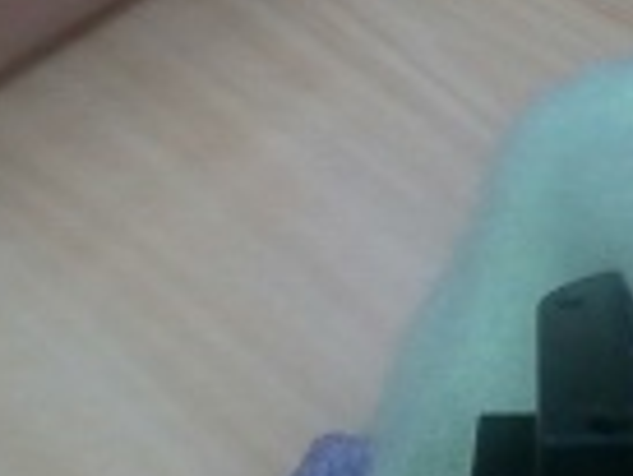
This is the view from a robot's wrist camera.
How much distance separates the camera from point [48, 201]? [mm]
266 mm
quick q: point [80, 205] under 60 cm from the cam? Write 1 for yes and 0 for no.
1
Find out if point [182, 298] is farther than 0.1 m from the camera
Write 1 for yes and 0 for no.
1
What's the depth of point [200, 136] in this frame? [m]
0.272 m
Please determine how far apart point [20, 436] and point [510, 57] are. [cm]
15.3 cm
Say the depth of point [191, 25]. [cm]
29.8 cm
